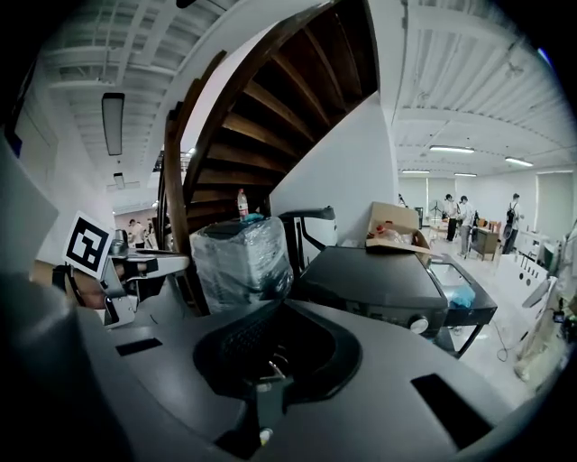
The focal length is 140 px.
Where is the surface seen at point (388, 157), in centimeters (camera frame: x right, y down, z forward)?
(117.0, -86.2, 124.8)

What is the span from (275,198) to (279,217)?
67.5cm

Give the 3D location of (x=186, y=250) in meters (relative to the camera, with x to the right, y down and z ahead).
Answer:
(-1.012, 0.185, 1.188)

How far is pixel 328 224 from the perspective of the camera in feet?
4.435

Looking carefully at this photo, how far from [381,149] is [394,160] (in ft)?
0.903

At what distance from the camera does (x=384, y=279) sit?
47.7 cm

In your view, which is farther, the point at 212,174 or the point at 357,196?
the point at 357,196

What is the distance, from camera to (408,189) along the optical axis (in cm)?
440.6

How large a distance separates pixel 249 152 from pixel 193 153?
1.725ft

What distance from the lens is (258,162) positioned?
4.402ft

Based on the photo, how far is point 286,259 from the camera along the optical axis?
40.57 inches

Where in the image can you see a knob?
(416, 323)

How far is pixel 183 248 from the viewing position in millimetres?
1167

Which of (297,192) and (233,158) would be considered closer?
(233,158)

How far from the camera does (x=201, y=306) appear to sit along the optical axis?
128.2 centimetres

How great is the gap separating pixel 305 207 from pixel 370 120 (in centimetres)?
140.1

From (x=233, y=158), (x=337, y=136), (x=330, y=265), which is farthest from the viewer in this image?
(x=337, y=136)

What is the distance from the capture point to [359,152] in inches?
54.31
